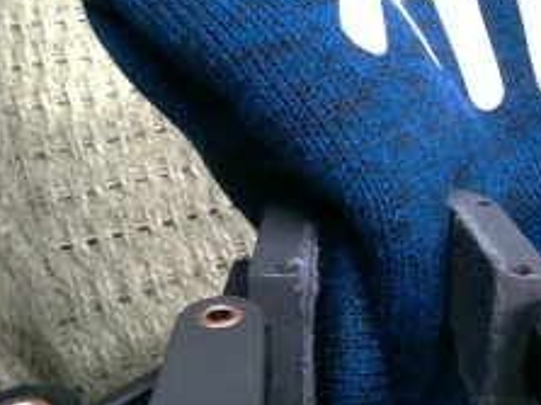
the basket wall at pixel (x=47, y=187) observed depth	10 inches
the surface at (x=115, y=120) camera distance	10 inches
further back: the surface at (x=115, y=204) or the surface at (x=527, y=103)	The surface at (x=115, y=204)
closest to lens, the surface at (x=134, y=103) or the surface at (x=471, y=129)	The surface at (x=471, y=129)
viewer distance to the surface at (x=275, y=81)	3 inches
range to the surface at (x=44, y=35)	11 inches
